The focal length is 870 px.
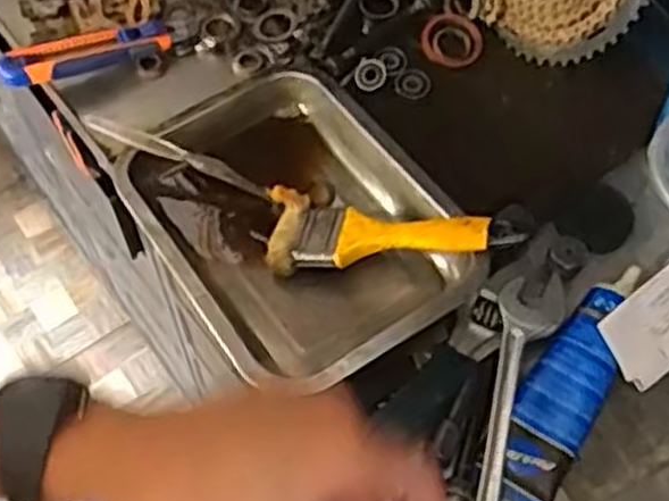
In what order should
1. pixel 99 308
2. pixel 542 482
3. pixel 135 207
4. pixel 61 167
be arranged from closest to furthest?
pixel 542 482 < pixel 135 207 < pixel 61 167 < pixel 99 308

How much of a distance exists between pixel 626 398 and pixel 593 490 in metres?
0.069

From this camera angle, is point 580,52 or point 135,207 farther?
point 580,52

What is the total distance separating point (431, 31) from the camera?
0.755 m

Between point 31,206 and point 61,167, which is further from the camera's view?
point 31,206

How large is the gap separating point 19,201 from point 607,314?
54.58 inches

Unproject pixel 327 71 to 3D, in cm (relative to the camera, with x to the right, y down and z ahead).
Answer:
(-0.6, -15.1, 73.8)

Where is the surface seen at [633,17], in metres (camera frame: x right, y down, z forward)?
(0.223, -0.174, 0.660)

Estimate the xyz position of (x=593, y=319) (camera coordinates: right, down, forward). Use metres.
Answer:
(0.179, 0.048, 0.609)

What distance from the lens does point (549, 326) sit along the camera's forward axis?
2.005 feet

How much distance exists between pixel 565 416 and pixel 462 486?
8.5cm

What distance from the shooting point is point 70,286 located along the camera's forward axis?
1.714 meters

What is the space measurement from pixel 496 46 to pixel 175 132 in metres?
0.286

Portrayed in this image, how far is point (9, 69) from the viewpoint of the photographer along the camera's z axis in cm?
69.7

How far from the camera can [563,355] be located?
0.603 metres

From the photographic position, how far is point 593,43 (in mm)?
687

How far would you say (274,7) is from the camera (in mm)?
778

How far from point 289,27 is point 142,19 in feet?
0.432

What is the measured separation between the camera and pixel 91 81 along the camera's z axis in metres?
0.745

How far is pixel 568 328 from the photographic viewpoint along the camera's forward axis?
609 millimetres

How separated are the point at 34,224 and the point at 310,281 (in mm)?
1207

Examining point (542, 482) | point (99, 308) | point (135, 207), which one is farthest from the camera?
point (99, 308)

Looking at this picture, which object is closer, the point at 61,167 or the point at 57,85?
the point at 57,85
